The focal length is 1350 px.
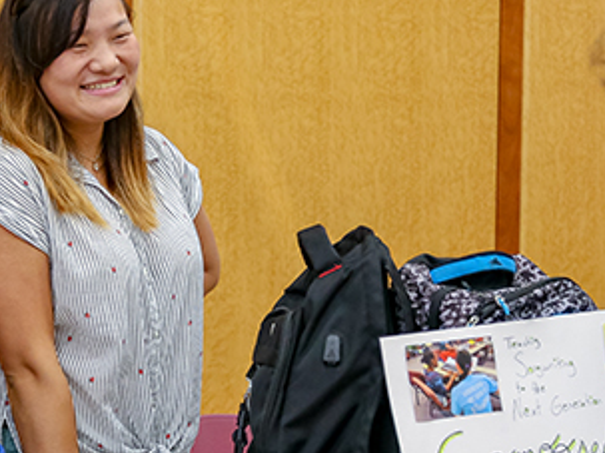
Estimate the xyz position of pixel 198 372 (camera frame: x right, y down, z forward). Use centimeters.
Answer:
(-19, 27, 244)

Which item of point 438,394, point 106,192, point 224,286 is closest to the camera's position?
point 438,394

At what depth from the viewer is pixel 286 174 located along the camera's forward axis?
3966mm

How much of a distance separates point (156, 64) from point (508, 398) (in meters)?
2.02

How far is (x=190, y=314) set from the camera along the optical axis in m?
2.37

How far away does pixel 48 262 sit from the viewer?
216 cm

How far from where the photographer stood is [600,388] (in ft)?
6.61

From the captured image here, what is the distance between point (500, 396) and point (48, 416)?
0.71m

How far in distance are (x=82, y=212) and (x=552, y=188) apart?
2658 mm

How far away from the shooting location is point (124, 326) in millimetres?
2212

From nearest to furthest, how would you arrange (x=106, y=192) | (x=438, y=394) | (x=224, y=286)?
1. (x=438, y=394)
2. (x=106, y=192)
3. (x=224, y=286)

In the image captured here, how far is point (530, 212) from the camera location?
452cm

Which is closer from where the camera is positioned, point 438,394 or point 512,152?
point 438,394

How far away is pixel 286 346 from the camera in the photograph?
1962 mm

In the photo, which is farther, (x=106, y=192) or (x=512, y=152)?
(x=512, y=152)

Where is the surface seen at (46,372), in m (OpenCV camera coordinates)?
(-0.41, 0.23, 2.11)

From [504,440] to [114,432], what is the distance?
0.66 metres

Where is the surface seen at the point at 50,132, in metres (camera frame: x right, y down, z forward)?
(-0.43, -0.16, 2.27)

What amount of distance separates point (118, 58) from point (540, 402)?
914 mm

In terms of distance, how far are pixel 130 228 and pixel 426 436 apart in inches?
26.7

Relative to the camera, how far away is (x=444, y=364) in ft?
6.30

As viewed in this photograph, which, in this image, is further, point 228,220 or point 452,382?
point 228,220

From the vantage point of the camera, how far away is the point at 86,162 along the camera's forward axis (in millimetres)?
2311
